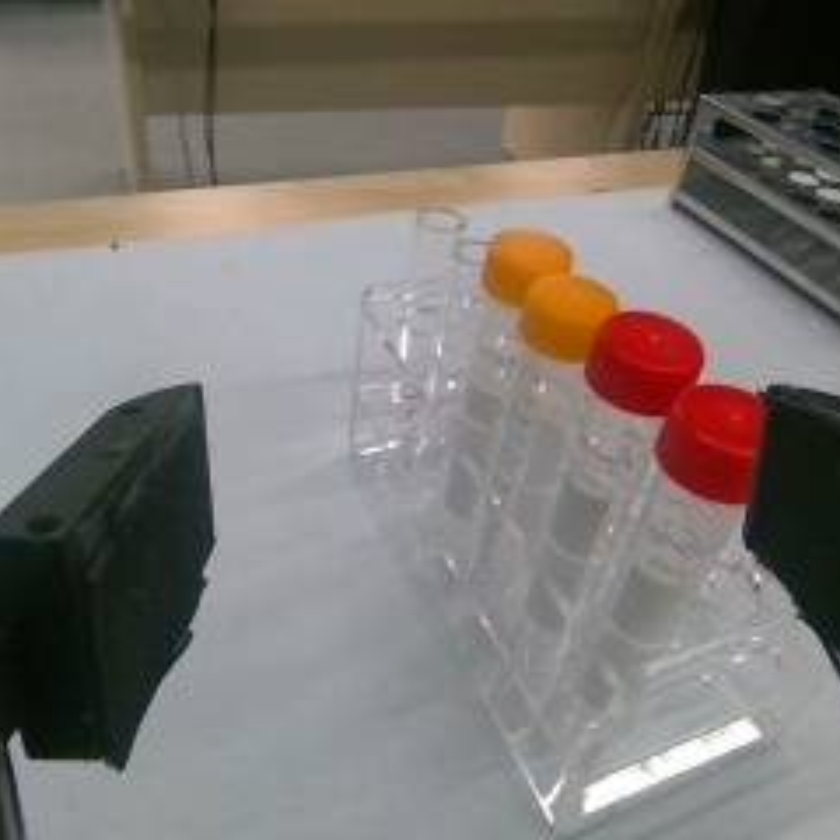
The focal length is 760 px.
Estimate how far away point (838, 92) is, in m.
1.287
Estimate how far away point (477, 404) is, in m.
0.203
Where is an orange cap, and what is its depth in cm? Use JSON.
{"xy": [568, 306], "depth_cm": 16.1}
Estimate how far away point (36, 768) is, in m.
0.193
